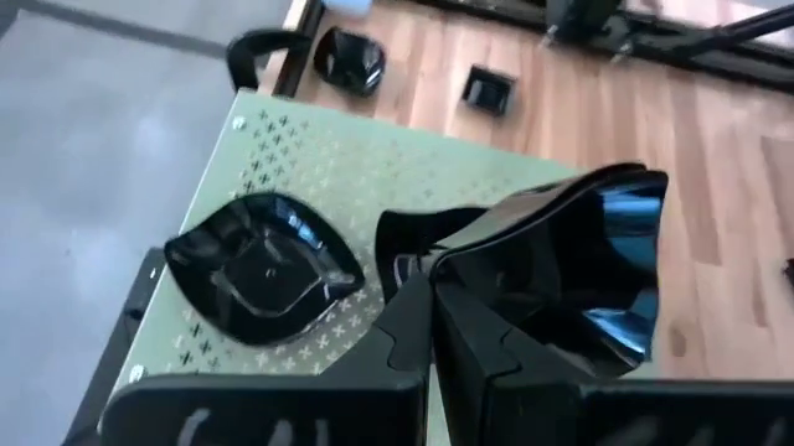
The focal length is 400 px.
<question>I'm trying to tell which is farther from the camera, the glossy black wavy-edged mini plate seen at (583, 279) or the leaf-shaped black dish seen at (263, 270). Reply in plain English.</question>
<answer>Of the glossy black wavy-edged mini plate seen at (583, 279) and the leaf-shaped black dish seen at (263, 270), the one sitting further away is the leaf-shaped black dish.</answer>
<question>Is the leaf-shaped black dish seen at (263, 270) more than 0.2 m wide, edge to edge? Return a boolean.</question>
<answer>false</answer>
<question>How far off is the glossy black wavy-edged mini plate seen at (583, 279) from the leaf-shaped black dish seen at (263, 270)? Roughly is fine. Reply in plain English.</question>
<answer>A string stretched from the leaf-shaped black dish seen at (263, 270) to the glossy black wavy-edged mini plate seen at (583, 279) would measure 7 in.</answer>
